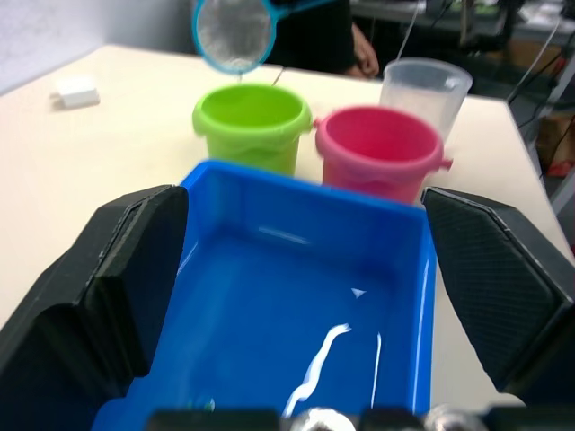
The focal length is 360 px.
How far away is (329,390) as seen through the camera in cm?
20.9

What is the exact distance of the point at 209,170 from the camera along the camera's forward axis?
0.278 m

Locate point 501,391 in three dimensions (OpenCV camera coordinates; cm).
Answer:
(4.2, 3.4, 6.8)

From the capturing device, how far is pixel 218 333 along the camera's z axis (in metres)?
0.238

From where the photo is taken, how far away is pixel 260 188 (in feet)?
0.904

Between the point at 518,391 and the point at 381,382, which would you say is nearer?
the point at 518,391

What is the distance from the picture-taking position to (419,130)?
0.322 metres

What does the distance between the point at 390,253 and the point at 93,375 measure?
0.231m

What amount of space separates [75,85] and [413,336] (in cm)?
58.7

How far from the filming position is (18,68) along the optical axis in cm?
59.6

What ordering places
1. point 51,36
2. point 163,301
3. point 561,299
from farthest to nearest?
point 51,36 → point 163,301 → point 561,299

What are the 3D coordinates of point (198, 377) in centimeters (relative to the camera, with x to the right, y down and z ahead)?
(-5.4, 9.9, 21.6)

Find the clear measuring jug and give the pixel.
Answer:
(427,84)

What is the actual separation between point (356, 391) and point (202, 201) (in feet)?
0.575

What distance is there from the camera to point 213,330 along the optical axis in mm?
240

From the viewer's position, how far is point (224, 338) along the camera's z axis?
0.234m

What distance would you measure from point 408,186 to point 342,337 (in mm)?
126

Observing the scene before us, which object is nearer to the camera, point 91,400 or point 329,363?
point 91,400
